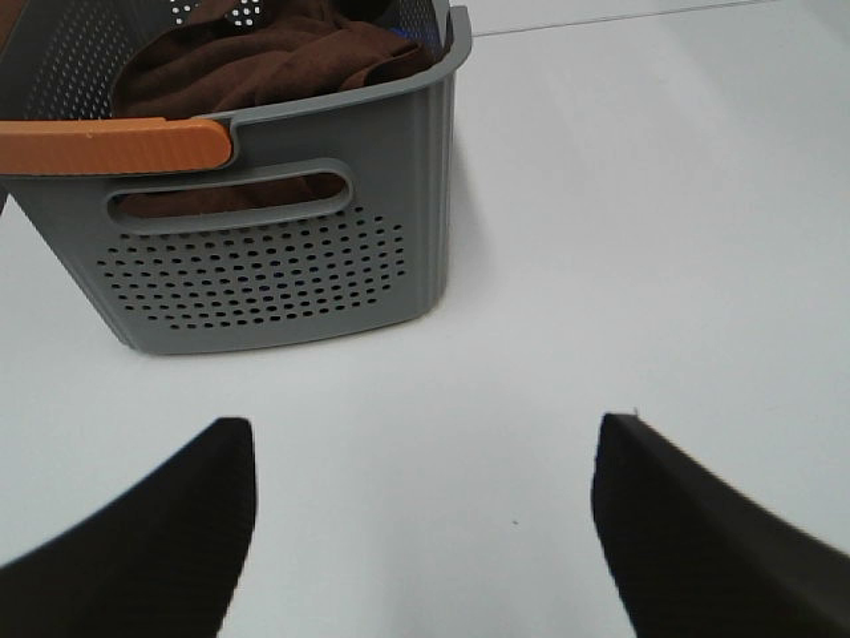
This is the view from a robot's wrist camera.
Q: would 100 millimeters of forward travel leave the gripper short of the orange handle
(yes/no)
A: yes
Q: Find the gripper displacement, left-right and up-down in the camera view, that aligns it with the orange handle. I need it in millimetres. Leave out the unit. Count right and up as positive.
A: (-133, +30)
